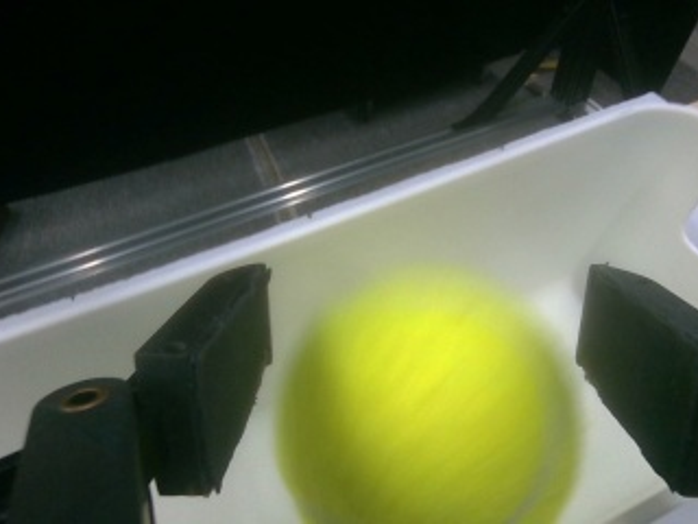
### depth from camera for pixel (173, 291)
~5.0 in

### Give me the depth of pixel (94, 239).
~46.9 in

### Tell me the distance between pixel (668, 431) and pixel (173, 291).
~4.4 in

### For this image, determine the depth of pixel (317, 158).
~50.8 in

